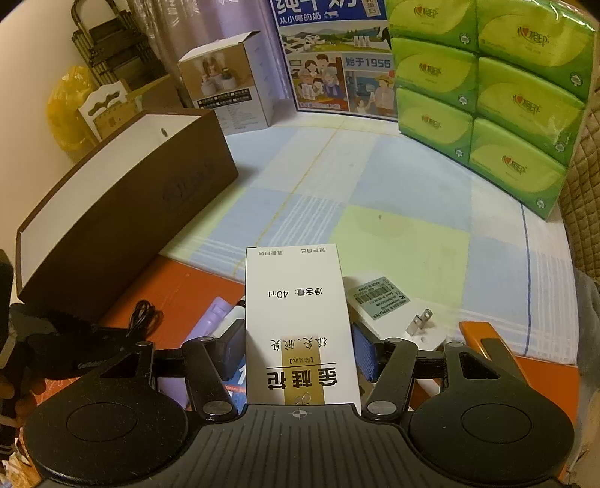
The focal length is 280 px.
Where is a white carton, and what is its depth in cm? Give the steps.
Pixel: (299, 338)
Endpoints: (246, 332), (349, 327)
Span in the image = √((349 - 246)² + (332 - 327)²) = 103 px
Real span ≈ 5.1 cm
Distance = focal length · real span / span in the image = 280 · 5.1 / 103 = 13.9 cm
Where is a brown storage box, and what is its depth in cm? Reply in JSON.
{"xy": [142, 183], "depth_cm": 28.5}
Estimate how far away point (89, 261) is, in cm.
26.0
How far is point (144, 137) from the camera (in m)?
0.457
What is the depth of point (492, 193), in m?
0.290
